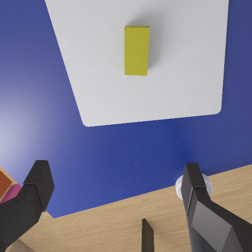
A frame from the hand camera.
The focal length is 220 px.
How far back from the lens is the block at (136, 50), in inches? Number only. 15.0
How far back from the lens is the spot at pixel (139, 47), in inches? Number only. 15.0
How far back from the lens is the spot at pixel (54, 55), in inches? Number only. 16.7
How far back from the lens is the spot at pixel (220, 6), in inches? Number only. 14.1
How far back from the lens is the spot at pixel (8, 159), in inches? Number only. 22.9
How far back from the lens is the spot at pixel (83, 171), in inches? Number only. 22.9
